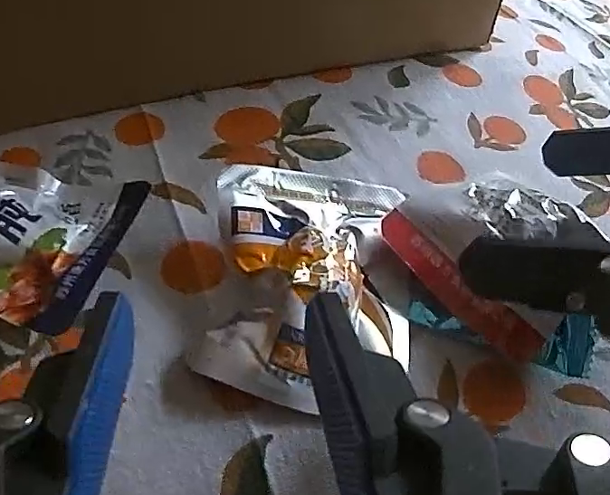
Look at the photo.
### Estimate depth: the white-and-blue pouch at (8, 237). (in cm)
15.1 cm.

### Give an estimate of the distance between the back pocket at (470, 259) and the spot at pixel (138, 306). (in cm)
I can't spot any back pocket.

